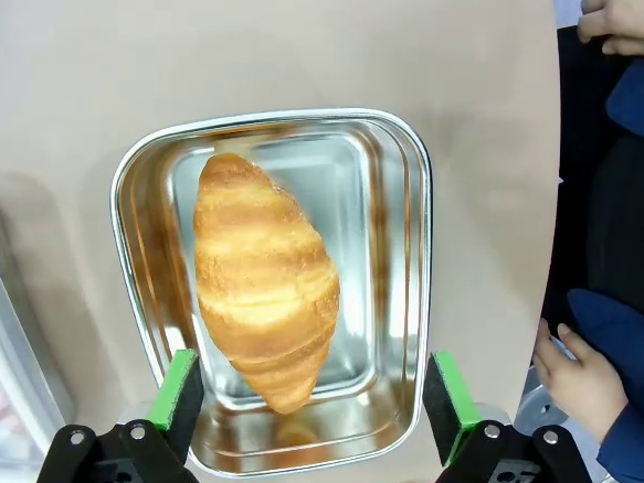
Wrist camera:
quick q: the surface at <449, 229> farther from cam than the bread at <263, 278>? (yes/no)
Yes.
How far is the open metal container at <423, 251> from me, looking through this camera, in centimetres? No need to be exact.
17 centimetres.
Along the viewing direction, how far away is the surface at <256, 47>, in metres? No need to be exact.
0.18 metres.
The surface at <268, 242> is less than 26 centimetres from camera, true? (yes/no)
Yes.
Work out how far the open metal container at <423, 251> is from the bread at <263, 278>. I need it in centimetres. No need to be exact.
7 centimetres.
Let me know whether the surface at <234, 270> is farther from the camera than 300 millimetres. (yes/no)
No.
